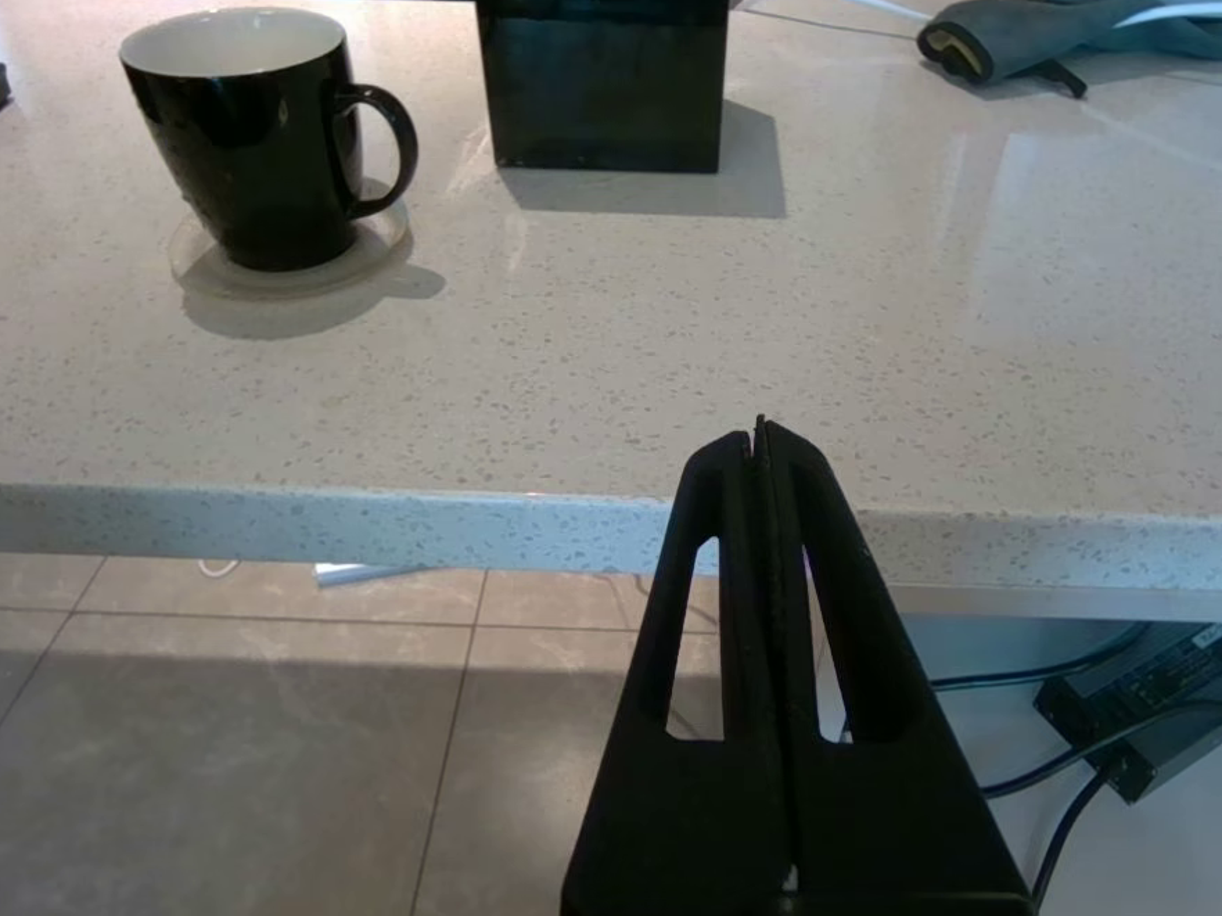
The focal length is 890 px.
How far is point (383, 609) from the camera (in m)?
1.38
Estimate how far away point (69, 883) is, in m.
1.10
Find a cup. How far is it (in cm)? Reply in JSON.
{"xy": [250, 99], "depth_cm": 35.7}
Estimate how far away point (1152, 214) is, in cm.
46.1
